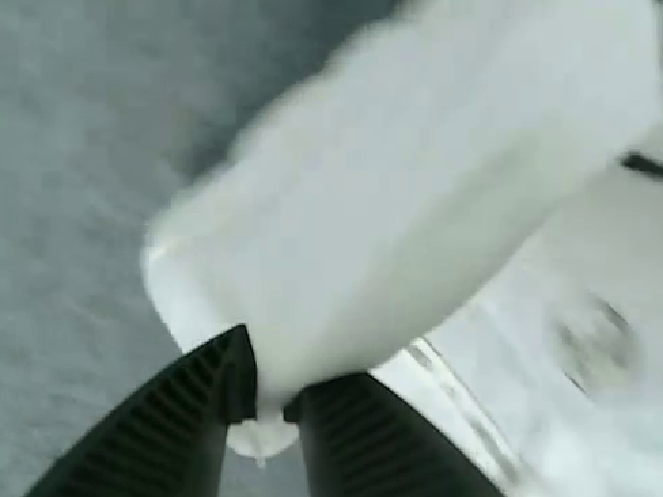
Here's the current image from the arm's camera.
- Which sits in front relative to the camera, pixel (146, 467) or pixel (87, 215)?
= pixel (146, 467)
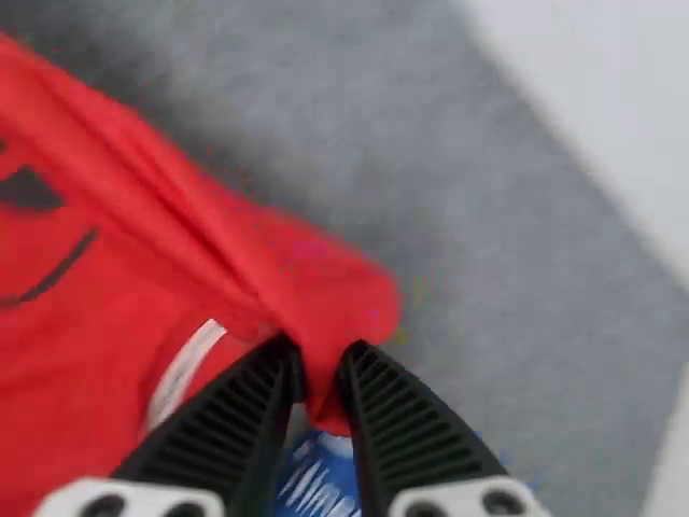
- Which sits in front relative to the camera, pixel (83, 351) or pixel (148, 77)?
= pixel (83, 351)
